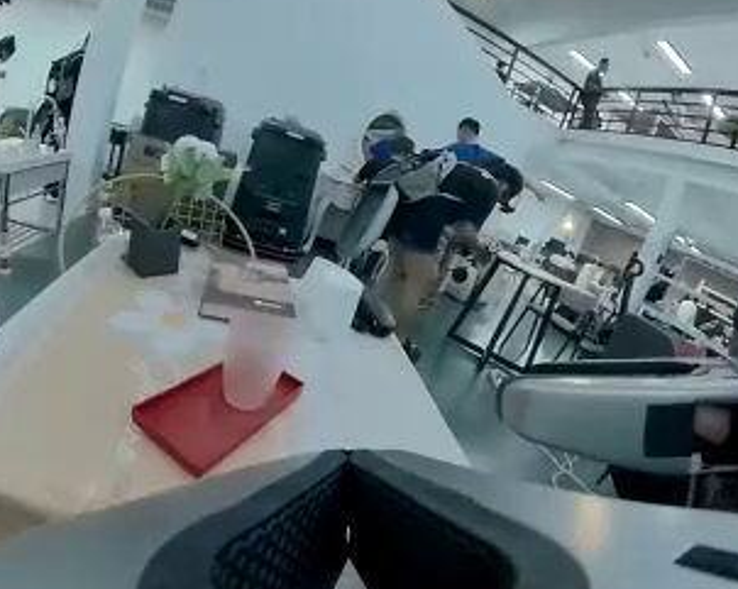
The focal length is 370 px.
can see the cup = yes
